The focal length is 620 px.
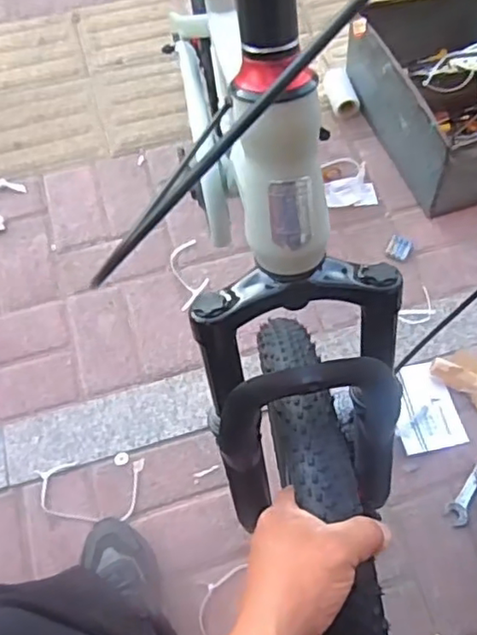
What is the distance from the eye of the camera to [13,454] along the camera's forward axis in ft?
3.116

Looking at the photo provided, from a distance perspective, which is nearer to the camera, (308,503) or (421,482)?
(308,503)

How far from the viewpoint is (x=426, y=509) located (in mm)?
852

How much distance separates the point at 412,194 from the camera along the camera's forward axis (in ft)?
3.766

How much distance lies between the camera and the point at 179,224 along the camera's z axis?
44.88 inches

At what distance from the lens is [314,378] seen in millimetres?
441

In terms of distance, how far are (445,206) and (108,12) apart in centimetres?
89.8

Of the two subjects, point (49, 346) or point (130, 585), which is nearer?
point (130, 585)

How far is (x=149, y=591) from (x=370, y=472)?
1.149ft

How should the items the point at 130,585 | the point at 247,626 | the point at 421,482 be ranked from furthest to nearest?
the point at 421,482 > the point at 130,585 > the point at 247,626

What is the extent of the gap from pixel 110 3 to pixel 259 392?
1301mm

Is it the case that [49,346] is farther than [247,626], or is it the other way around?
[49,346]

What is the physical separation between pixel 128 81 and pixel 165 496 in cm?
86.2

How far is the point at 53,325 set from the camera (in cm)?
105.9

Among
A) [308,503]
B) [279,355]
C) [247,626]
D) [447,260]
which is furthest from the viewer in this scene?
[447,260]

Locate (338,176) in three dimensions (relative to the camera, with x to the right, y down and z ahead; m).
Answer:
(0.194, -0.267, 1.185)

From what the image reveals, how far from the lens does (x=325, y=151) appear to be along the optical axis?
1199 mm

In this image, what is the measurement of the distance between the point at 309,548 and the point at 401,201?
2.880 ft

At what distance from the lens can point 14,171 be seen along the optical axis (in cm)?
123.2

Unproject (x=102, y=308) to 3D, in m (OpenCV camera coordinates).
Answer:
(-0.223, -0.014, 1.070)

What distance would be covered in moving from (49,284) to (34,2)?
0.780 m

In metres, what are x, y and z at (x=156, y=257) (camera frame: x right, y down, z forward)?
(-0.140, -0.103, 1.122)

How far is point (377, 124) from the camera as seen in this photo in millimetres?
1200
